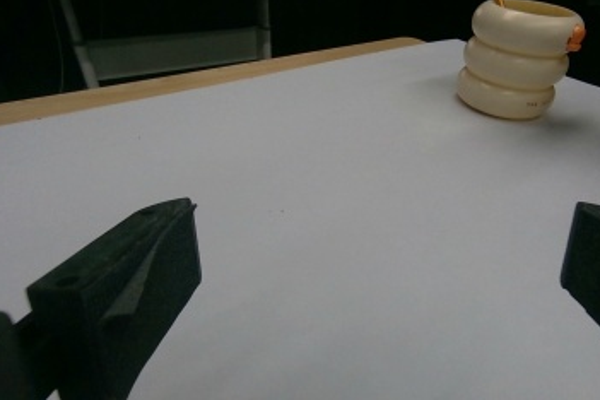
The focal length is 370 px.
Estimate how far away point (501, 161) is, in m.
0.321
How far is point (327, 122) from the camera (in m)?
0.352
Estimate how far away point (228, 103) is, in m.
0.365
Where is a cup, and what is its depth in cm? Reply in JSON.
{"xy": [529, 31], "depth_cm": 32.8}
